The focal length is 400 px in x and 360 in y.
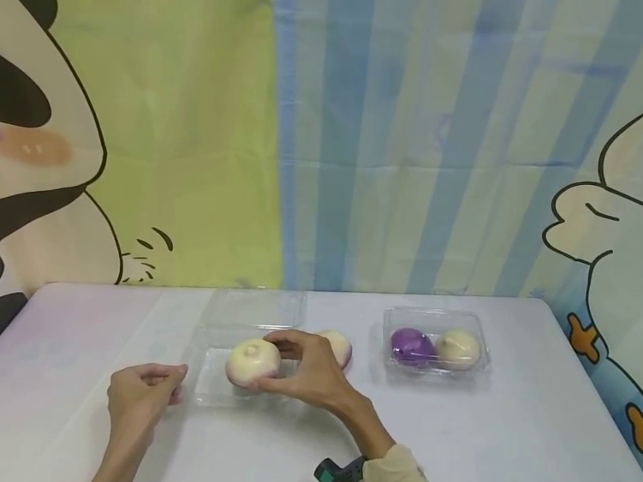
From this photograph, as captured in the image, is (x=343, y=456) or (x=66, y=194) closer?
(x=343, y=456)

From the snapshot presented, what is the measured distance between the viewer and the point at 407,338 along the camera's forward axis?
67.2 cm

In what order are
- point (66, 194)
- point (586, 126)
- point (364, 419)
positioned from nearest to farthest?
point (364, 419)
point (586, 126)
point (66, 194)

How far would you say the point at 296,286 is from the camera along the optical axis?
804 mm

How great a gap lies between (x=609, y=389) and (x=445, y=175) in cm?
50.9

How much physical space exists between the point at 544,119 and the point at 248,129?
0.441 metres

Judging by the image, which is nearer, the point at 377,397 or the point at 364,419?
the point at 364,419

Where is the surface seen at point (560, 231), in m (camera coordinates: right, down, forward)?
(0.445, -0.019, 0.712)

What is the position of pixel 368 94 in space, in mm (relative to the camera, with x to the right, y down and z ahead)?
(62, -216, 519)

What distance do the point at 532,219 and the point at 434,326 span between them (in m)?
0.280

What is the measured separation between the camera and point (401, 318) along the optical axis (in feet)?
2.290

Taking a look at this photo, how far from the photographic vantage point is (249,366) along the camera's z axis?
22.44 inches

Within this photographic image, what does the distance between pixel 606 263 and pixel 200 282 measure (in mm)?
765

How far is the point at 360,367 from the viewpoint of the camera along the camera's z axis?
689 mm

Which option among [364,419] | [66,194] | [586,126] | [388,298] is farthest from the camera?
[388,298]

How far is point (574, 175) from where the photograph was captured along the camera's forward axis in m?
0.631

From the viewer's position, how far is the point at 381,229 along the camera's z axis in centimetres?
69.1

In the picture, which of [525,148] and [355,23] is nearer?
[355,23]

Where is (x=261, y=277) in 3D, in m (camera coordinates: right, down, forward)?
(-0.115, 0.078, 0.800)

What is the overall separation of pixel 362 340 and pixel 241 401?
22.4 centimetres

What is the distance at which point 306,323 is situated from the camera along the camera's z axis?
0.748m

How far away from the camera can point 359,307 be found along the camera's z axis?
78.7 cm

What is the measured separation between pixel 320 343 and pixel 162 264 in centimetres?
36.3
